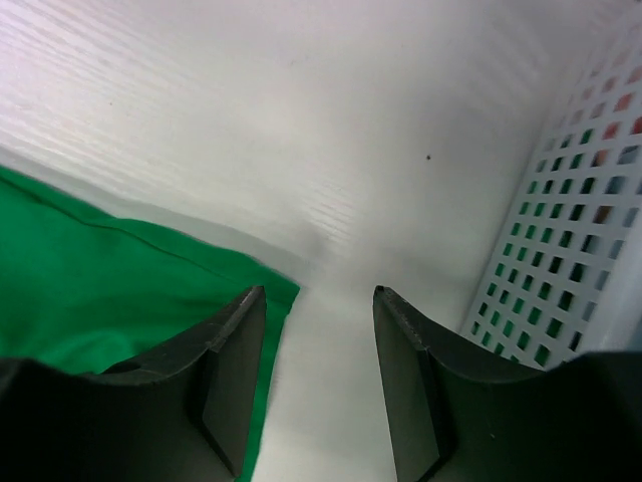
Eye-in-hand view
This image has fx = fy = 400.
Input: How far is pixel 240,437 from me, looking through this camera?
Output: approximately 10.7 cm
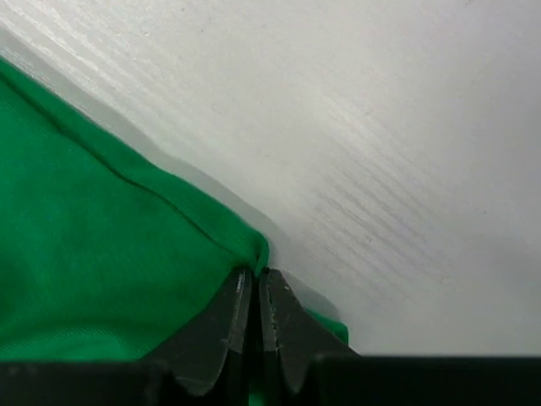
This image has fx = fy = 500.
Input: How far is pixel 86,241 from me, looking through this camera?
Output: approximately 14.2 cm
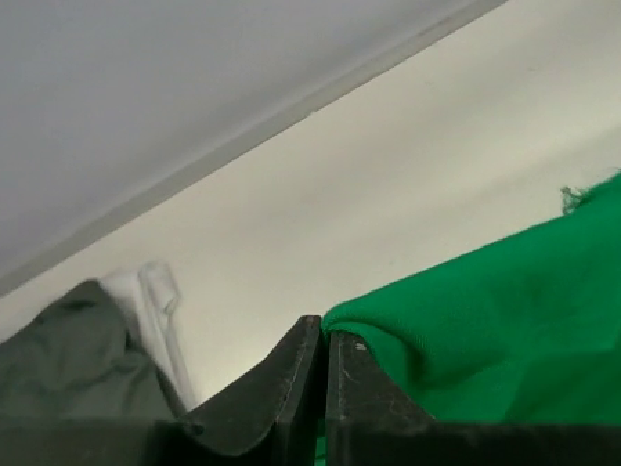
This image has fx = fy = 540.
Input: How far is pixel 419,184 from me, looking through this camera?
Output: approximately 50.4 cm
